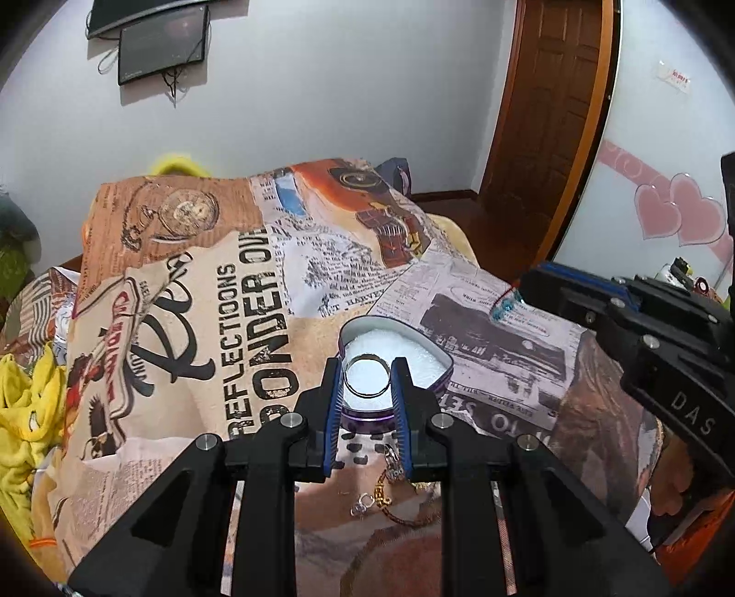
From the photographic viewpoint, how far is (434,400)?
92mm

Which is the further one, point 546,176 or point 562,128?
point 546,176

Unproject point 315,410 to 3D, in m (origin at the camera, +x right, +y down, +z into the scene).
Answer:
(-0.017, 0.038, 0.087)

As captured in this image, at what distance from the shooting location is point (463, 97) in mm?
1479

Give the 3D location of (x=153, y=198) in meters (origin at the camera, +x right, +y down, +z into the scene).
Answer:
(-0.429, -0.195, 0.418)

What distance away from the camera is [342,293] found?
0.328 m

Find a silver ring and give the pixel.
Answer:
(366,363)

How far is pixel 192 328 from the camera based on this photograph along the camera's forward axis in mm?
248

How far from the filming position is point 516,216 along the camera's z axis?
1799mm

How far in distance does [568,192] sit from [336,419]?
1240 millimetres

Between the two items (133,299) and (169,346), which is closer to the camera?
(169,346)

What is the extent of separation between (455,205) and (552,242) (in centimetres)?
109.5

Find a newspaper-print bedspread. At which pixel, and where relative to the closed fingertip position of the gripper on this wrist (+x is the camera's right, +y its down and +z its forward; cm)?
(257, 285), offset (-12.3, -4.7, 17.0)

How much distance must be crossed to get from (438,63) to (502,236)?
1.229 m

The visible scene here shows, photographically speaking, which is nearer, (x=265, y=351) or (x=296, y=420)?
(x=296, y=420)

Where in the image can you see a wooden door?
(551, 115)

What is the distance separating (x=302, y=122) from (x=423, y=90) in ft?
2.516

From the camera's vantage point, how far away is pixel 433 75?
1281 millimetres

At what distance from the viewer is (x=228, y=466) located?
0.060 metres

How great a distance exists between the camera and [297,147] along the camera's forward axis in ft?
4.111

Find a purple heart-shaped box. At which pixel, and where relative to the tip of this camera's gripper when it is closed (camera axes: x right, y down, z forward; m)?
[439,354], offset (0.058, 0.013, 0.092)
